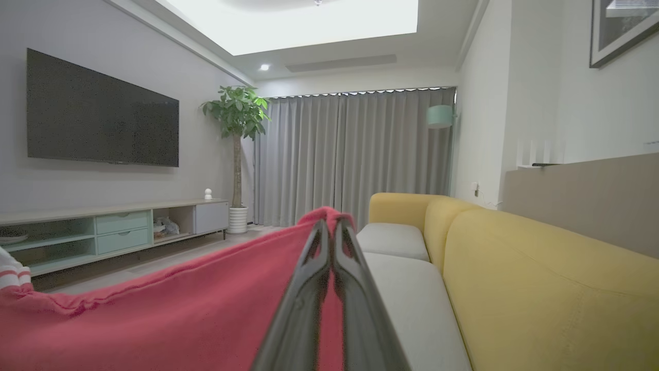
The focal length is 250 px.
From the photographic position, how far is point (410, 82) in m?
3.268

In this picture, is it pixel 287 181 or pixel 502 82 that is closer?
pixel 502 82

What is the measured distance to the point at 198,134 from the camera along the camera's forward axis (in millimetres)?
2969

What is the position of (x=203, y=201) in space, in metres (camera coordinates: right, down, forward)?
(-1.357, -0.046, 2.711)

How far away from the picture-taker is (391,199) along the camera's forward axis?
8.842 feet

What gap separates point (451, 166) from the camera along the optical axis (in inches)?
127.07

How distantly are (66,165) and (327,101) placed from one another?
2.921 metres

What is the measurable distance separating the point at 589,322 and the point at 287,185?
374.1 cm

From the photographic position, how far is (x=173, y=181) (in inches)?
105.62

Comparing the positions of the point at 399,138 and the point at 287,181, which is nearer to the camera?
the point at 399,138

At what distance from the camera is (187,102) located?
2794mm

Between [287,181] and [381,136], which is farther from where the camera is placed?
[287,181]

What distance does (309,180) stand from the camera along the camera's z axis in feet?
12.479

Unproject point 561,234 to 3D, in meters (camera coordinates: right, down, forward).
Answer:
(0.550, 0.068, 0.587)

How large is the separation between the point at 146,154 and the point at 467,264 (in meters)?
2.690

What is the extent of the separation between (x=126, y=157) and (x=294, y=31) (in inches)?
85.59

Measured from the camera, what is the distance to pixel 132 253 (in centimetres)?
233.4
